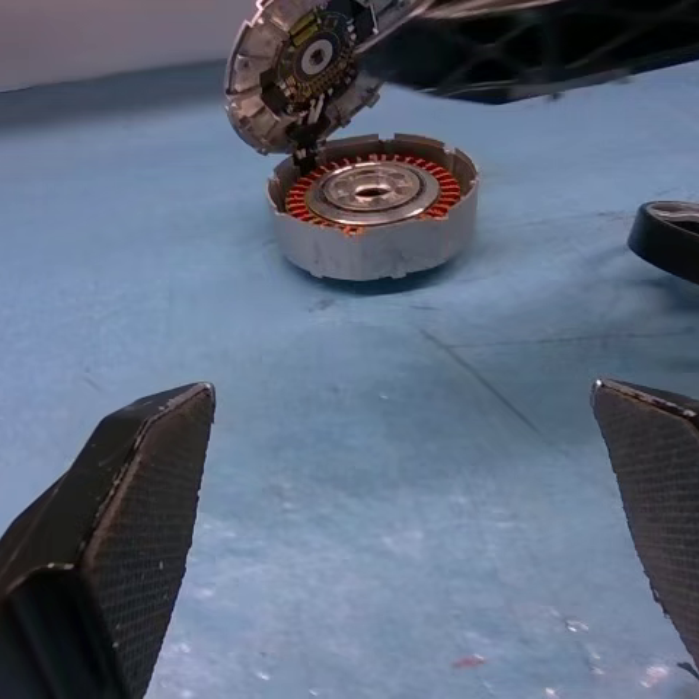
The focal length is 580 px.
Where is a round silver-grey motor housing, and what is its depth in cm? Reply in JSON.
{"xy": [382, 210], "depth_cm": 24.9}
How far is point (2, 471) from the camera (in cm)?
19.2
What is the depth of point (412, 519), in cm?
16.6
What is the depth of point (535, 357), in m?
0.21
